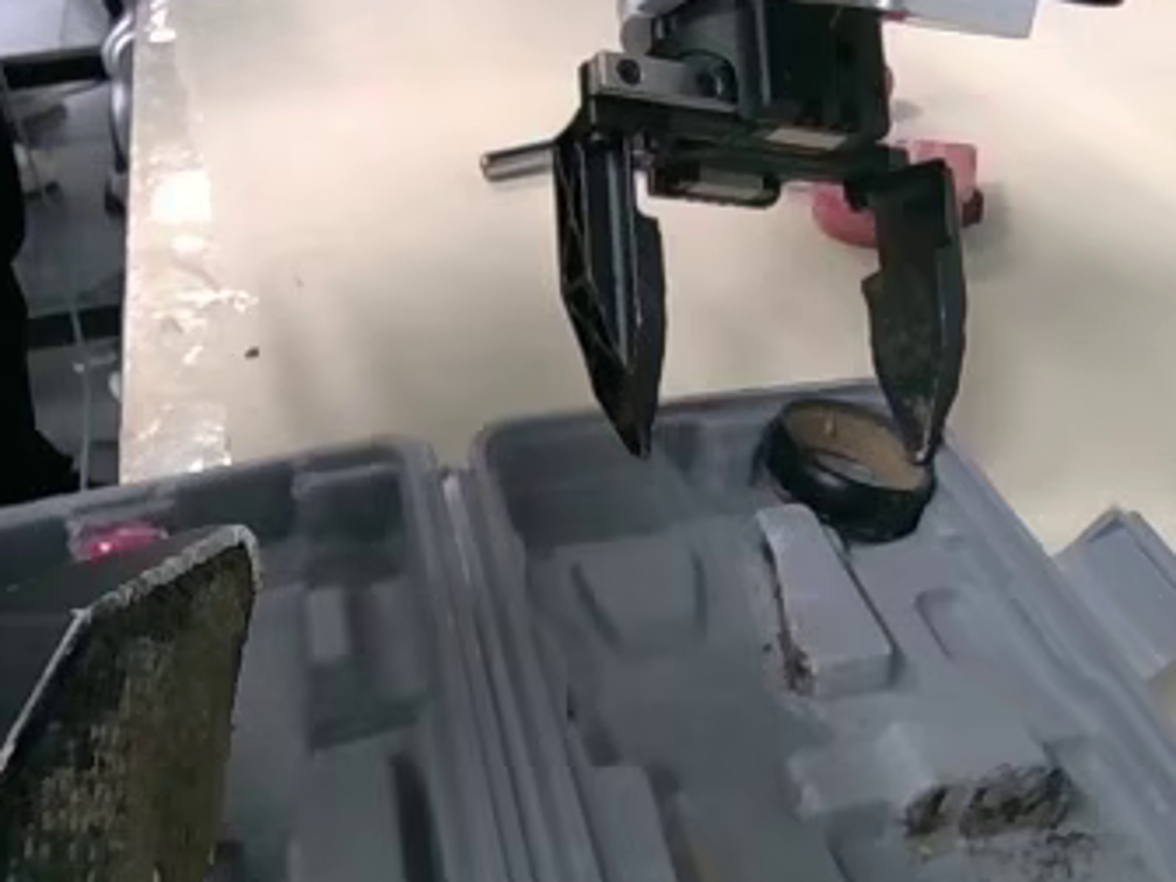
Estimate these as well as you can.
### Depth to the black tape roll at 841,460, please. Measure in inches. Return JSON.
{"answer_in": 12.7}

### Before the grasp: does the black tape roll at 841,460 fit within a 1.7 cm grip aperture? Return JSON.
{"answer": false}

